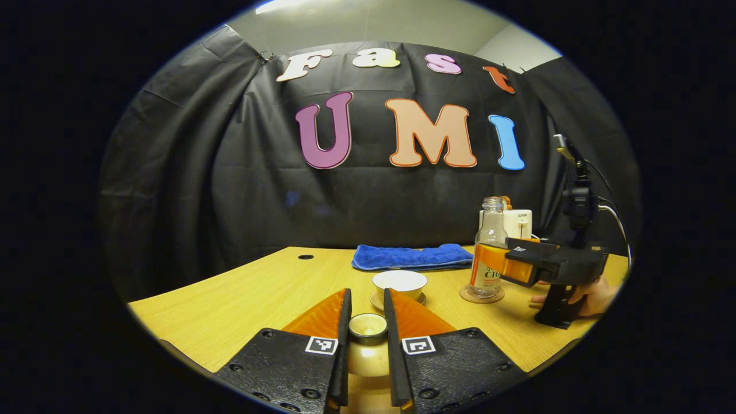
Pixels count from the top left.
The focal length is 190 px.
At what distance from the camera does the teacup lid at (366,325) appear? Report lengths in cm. approximately 9.0 centimetres
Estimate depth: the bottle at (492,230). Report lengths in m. approximately 0.249 metres
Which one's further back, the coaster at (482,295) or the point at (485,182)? the point at (485,182)
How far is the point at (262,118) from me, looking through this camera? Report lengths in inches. approximately 24.0 inches
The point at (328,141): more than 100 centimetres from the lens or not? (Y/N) N
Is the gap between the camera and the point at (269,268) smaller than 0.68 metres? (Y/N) Y
